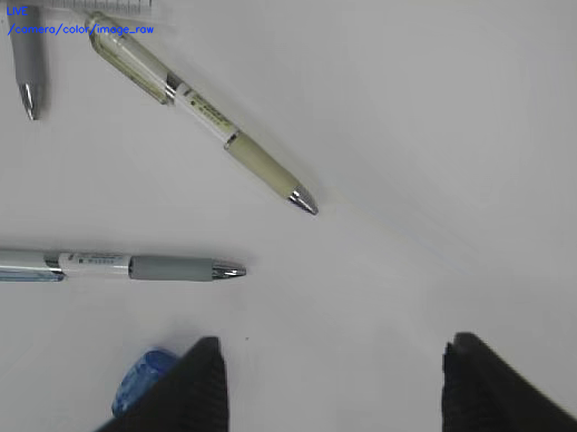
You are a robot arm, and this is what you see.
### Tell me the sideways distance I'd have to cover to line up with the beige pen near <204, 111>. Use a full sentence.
Measured left/right from the fingertips, the beige pen near <204, 111> sits 5.8 centimetres to the left.

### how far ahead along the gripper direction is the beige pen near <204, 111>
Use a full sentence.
The forward offset of the beige pen near <204, 111> from the gripper's fingertips along the gripper's pointing direction is 16.2 centimetres.

